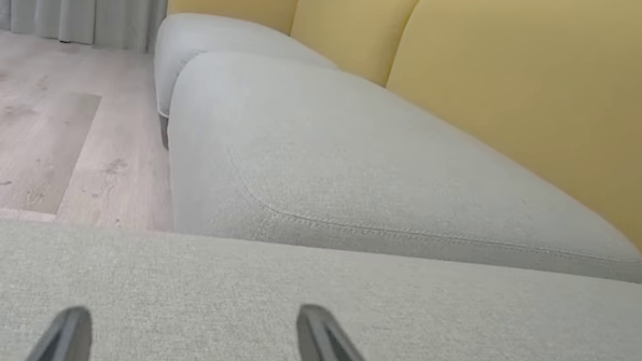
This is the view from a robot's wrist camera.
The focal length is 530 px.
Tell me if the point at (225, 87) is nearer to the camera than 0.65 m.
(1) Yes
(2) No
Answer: (2) No
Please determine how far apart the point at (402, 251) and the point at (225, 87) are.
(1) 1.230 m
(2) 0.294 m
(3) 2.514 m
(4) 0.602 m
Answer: (4) 0.602 m
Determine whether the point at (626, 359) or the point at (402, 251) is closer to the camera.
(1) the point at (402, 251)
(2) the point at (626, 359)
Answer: (2) the point at (626, 359)
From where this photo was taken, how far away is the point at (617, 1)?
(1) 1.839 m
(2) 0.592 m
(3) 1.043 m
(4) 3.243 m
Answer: (3) 1.043 m
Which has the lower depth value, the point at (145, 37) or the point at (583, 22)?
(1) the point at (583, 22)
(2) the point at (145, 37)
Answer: (1) the point at (583, 22)
